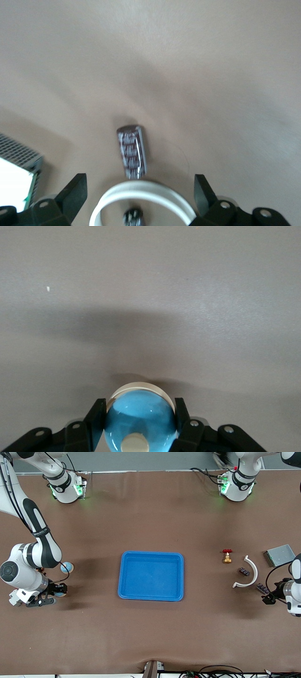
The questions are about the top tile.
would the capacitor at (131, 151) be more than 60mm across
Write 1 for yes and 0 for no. 0
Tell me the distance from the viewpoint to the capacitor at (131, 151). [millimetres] 217mm.
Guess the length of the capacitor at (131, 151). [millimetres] 67mm.
